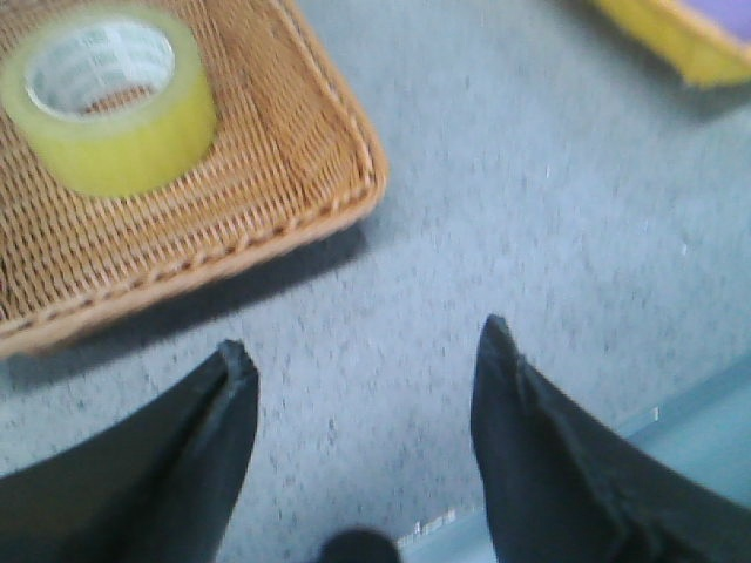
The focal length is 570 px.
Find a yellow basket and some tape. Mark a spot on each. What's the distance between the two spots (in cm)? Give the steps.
Yellow basket: at (710, 59), depth: about 34.8 cm
Tape: at (106, 52), depth: about 36.5 cm
Difference in the image plane: about 37.1 cm
Depth difference = 36.5 - 34.8 = 1.7 cm
Distance = sqrt(difference in the image plane^2 + depth difference^2) = sqrt(37.1^2 + 1.7^2) = 37.1 cm
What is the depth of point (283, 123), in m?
0.367
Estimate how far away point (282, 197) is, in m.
0.352
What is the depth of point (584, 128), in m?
0.398
